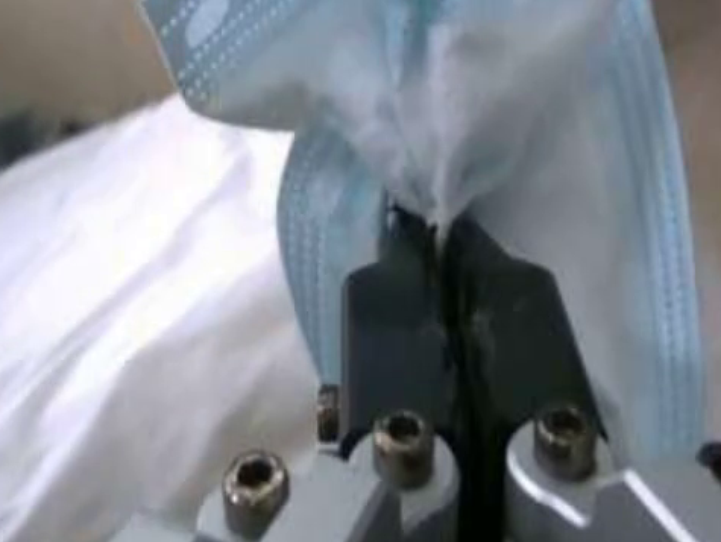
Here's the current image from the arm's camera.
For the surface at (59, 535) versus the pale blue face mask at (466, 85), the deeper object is the surface at (59, 535).
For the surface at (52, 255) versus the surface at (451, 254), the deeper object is the surface at (52, 255).
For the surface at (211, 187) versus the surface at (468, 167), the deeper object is the surface at (211, 187).
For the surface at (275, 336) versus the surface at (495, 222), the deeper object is the surface at (275, 336).
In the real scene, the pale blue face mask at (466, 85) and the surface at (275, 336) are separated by 0.44 metres, point to point.
